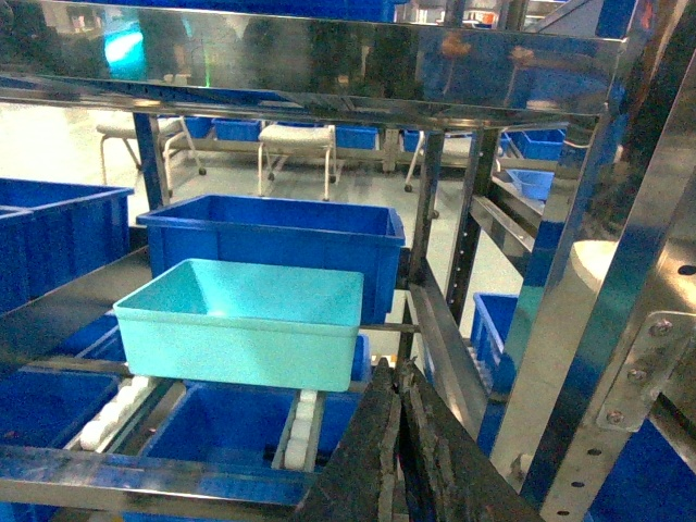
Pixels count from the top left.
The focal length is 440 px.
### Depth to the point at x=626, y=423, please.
~38.4 centimetres

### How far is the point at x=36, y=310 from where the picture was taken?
~68.9 centimetres

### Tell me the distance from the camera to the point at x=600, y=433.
~38.8 centimetres

